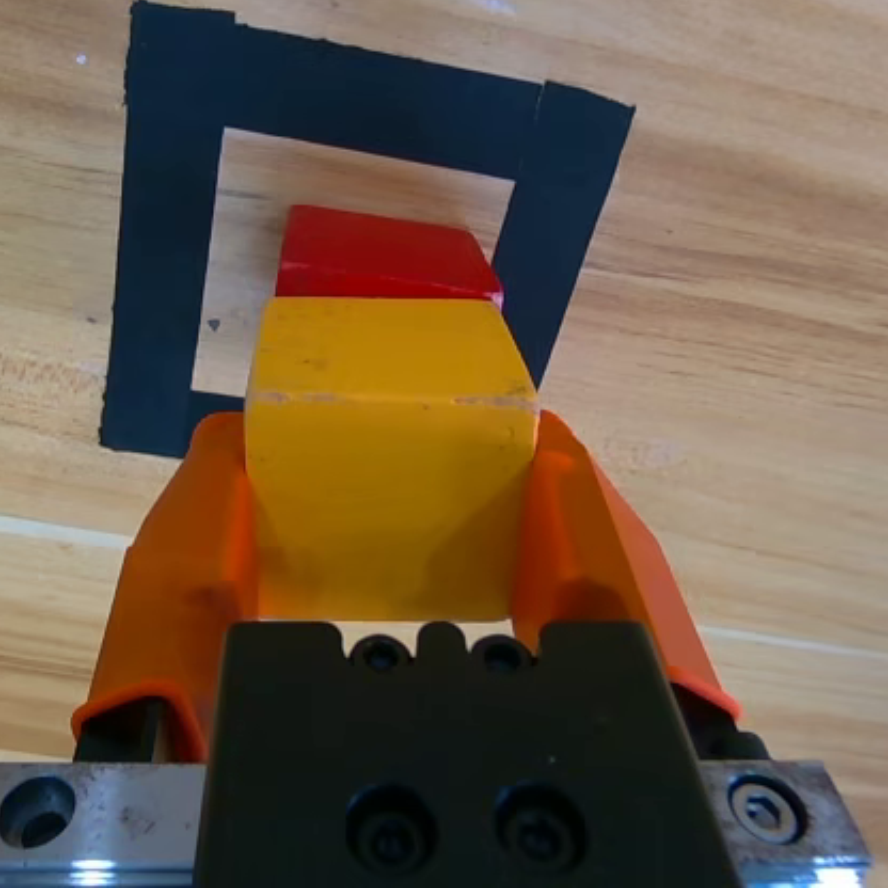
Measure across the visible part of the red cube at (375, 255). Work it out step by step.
Real size: about 4.0 cm
Edges: (282, 250), (487, 261)
Size in pixels = sqrt((487 - 282)^2 + (261 - 250)^2) = 205 px
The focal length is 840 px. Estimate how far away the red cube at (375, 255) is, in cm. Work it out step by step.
Distance from the camera = focal length * real size / size in pixels = 840 * 4.0 / 205 = 16.4 cm
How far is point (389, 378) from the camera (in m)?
0.122
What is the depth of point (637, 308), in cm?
19.1
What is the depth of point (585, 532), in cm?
11.0
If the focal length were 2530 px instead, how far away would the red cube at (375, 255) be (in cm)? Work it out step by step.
Distance from the camera = focal length * real size / size in pixels = 2530 * 4.0 / 205 = 49.4 cm
